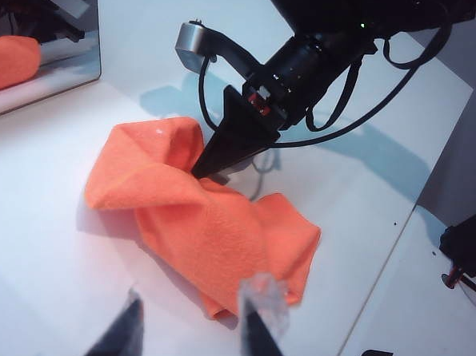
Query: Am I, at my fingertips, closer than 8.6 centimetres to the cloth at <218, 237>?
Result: No
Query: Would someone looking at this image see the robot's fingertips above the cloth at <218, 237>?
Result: No
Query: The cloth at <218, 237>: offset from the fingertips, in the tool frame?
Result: 0.2 centimetres to the right, then 8.7 centimetres down, then 13.7 centimetres forward
